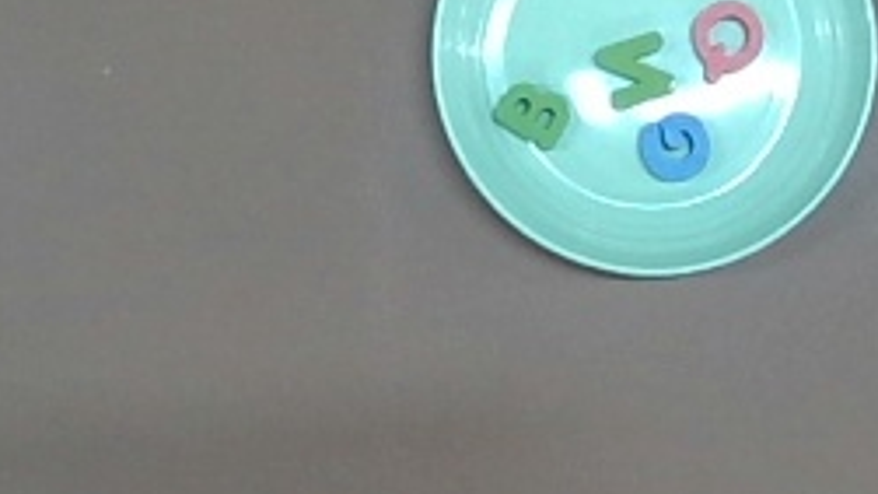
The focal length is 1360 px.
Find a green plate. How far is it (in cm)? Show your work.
Position in the image: (655, 33)
Opposite edges: (432, 54), (876, 54)
Span in pixels = 876 - 432 = 444 px
Physical span ≈ 19.8 cm
Depth = focal length * physical span / span in pixels = 1360 * 19.8 / 444 = 60.6 cm
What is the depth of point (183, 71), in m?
0.637
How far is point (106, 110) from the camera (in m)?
0.638
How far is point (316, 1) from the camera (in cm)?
63.4
